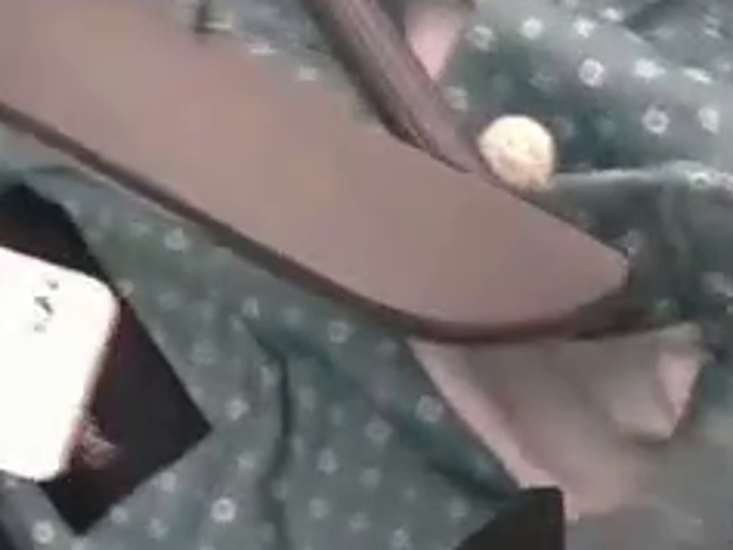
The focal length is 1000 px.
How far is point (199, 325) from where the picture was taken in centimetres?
18.3

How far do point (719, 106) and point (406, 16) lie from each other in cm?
5.8

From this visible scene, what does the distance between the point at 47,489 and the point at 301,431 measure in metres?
0.05

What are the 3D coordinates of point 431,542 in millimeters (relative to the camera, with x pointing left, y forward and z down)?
(-10, 160, 43)

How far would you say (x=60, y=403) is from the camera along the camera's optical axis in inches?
7.40

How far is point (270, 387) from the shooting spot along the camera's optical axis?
0.577 feet

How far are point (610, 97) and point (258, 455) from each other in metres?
0.08

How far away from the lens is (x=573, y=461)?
0.506ft

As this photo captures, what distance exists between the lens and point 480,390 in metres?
0.16

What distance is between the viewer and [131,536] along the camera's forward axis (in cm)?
17.9

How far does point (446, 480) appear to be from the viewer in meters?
0.16

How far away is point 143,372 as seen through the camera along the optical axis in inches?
7.29

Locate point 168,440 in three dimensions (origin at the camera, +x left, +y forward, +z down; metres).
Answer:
(0.033, 0.180, 0.029)

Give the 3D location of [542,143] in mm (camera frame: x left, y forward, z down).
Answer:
(-29, 162, -21)

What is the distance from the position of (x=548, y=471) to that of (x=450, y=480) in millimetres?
17

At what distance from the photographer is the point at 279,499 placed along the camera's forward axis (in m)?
0.17

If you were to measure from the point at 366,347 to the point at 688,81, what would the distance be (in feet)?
0.22
